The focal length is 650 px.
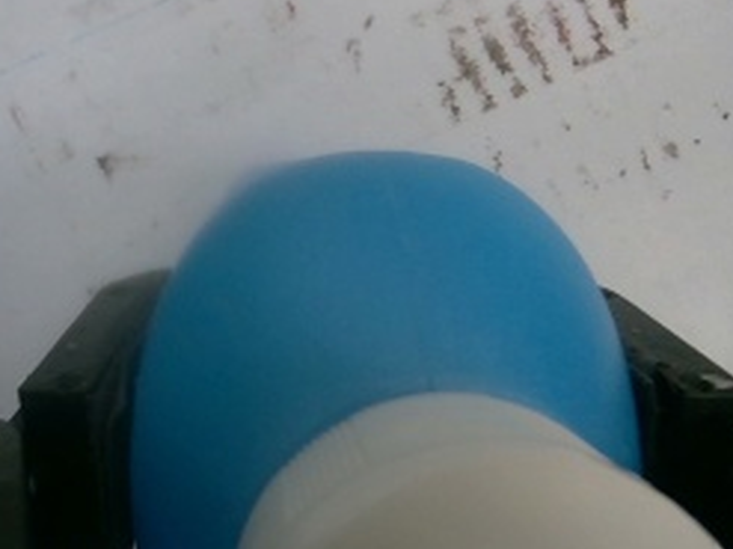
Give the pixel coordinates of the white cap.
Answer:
(488,526)

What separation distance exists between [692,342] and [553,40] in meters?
0.122

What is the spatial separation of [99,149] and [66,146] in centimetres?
1.1

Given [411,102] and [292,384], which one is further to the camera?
[411,102]

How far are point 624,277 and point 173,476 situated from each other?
0.206 meters

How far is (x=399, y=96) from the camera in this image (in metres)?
0.220

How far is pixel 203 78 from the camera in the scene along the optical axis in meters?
0.207

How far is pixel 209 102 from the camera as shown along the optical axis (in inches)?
8.20

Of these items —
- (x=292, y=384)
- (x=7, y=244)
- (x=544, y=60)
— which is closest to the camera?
(x=292, y=384)

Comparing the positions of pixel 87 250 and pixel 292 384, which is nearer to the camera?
pixel 292 384

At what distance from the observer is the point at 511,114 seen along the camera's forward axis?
22.8 centimetres

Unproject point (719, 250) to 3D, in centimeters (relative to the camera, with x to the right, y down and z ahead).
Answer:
(12.7, -0.9, 25.0)

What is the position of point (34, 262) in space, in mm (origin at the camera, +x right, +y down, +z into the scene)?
(-111, -4, 203)

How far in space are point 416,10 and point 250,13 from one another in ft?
0.181

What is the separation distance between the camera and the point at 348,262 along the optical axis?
7.9 cm

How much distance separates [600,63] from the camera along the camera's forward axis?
0.761 feet

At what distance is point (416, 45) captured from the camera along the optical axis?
8.63 inches

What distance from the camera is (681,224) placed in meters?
0.246
